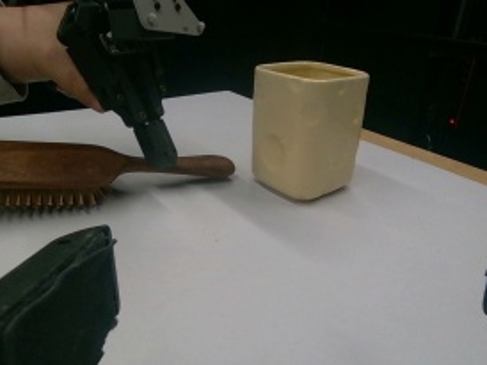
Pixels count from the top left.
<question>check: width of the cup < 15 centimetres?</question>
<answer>Yep</answer>
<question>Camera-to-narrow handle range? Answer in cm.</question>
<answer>37.4 centimetres</answer>
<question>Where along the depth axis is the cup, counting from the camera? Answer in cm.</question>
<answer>30.5 centimetres</answer>
